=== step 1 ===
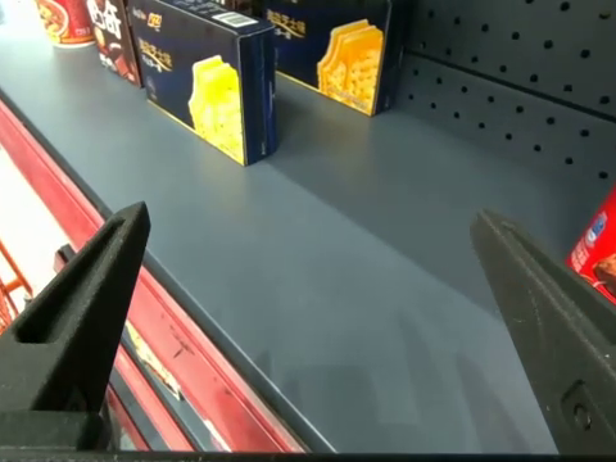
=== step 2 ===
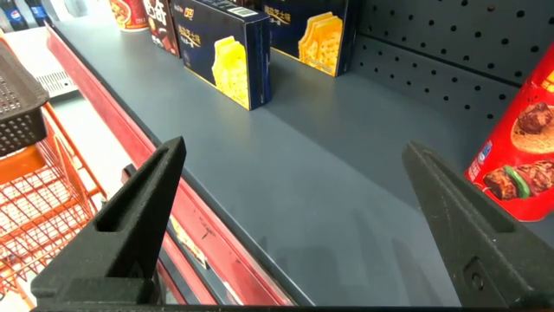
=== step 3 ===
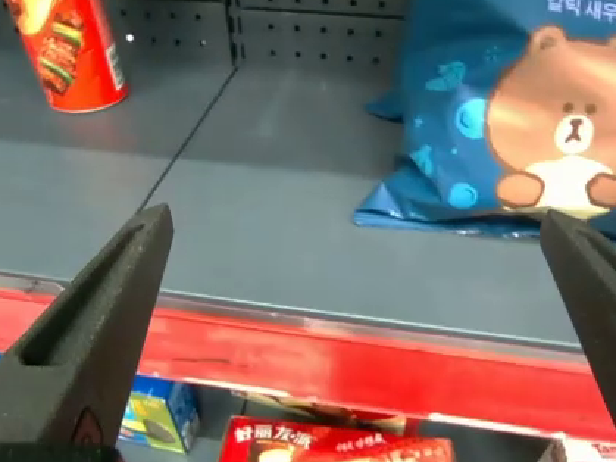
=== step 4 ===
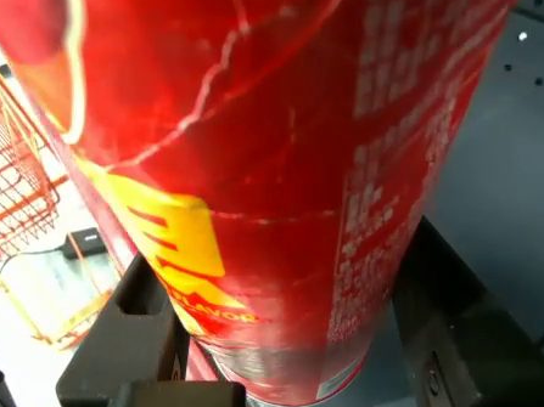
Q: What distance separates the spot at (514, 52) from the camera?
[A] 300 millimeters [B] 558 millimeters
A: A
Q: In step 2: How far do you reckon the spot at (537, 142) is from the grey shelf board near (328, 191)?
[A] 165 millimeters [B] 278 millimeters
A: A
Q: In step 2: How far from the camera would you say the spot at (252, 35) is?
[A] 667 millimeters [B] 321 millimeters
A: B
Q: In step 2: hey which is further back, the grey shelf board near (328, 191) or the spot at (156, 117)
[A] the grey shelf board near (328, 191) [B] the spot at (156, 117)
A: B
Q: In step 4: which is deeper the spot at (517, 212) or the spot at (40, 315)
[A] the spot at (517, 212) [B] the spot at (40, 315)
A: B
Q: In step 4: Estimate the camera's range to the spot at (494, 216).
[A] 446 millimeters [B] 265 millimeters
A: B
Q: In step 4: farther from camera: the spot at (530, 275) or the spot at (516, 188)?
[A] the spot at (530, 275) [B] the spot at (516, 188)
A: B
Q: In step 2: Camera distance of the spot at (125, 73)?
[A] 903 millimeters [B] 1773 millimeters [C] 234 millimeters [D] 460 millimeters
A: D
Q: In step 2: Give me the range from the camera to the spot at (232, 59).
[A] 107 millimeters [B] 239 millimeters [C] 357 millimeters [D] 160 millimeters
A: C
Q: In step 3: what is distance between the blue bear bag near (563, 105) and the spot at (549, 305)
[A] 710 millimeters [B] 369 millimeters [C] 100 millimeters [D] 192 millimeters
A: C
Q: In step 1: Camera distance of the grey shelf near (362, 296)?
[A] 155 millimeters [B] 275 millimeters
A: B
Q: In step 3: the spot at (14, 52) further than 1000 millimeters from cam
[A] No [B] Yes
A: A
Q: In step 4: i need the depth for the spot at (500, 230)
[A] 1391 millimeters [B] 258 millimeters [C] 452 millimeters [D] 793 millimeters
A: B
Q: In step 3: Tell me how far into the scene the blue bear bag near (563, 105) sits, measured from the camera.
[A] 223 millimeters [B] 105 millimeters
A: A
